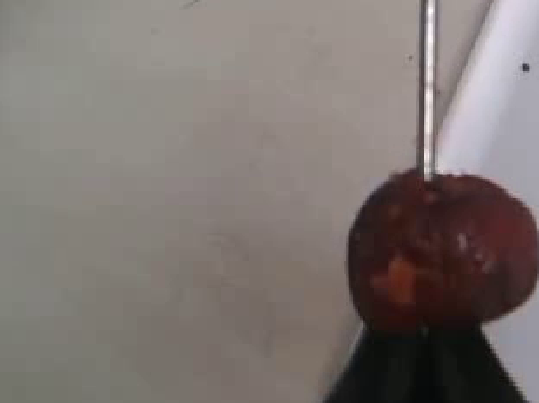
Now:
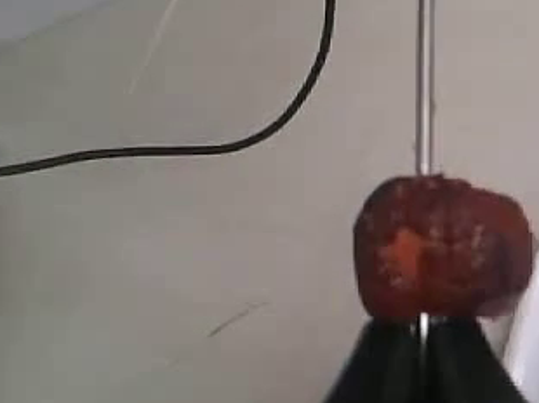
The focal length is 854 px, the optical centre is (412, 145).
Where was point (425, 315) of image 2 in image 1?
moved
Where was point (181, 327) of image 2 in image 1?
[161, 2]
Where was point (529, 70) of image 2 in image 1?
out of view
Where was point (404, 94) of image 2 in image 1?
out of view
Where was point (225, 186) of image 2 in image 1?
out of view
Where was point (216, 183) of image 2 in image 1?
out of view
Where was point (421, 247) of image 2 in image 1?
moved
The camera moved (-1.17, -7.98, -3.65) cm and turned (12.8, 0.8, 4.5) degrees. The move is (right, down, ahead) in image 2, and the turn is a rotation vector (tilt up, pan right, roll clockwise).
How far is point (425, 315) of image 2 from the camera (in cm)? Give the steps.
Same point in image 1: it moved, so can't triangulate
Estimated depth ≈ 11.0 cm
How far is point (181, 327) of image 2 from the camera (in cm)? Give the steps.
Same point in image 1: (161, 2)
Lens distortion: small
With the camera's turn undone = (161, 2) rotated by (-12.8, -0.8, -4.5) degrees = (148, 214)
Disparity in y = 214 − 327 = -113 px
Pixels from centre = 214 − 145 = 69 px
Depth = (focal length × move down − pixels from centre × move ahead) / disparity = (854 × (-7.98) − 69 × (-3.65)) / (-113) = (-6814.92 − (-251.85)) / (-113) = -6563.07 / (-113) = 58.1 cm
